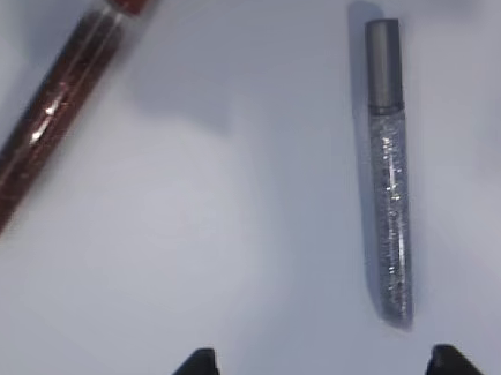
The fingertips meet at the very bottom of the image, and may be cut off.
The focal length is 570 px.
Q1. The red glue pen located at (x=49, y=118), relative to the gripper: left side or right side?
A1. Left

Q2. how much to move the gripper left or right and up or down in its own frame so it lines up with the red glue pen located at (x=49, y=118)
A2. Left 90mm, up 32mm

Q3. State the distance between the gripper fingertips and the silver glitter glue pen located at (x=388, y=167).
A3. ~119mm

